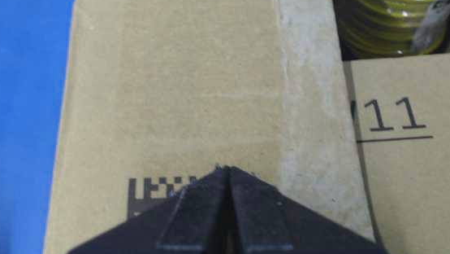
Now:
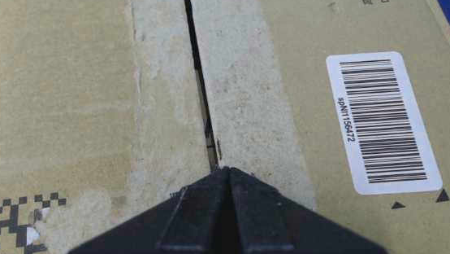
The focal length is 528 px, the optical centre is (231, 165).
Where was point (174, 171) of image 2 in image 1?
[323, 164]
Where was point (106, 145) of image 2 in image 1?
[256, 132]
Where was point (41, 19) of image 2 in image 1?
out of view
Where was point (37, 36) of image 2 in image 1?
[184, 14]
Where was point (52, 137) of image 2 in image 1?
[203, 120]
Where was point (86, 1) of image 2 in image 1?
out of view
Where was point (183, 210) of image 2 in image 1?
on the gripper
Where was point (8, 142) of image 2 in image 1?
[161, 120]
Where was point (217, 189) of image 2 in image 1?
on the gripper
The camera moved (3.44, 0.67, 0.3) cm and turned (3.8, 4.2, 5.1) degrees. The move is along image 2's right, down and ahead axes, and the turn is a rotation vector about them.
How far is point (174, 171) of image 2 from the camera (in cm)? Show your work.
In image 1: (323, 164)
Lens distortion: small
Without the rotation = (323, 164) rotated by (-3.8, -4.2, -5.1) degrees = (285, 192)
Disparity in x = 285 - 174 = 111 px
Pixels from centre = 285 - 231 = 54 px
Depth = (focal length * move right - pixels from centre * move ahead) / disparity = (528 * 3.44 - 54 * 0.3) / 111 = (1816.32 - 16.2) / 111 = 1800.12 / 111 = 16.2 cm
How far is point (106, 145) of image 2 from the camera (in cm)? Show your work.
In image 1: (256, 132)
Lens distortion: small
Without the rotation = (256, 132) rotated by (-3.8, -4.2, -5.1) degrees = (216, 167)
Disparity in x = 216 - 106 = 110 px
Pixels from centre = 216 - 231 = -15 px
Depth = (focal length * move right - pixels from centre * move ahead) / disparity = (528 * 3.44 - (-15) * 0.3) / 110 = (1816.32 - (-4.5)) / 110 = 1820.82 / 110 = 16.6 cm
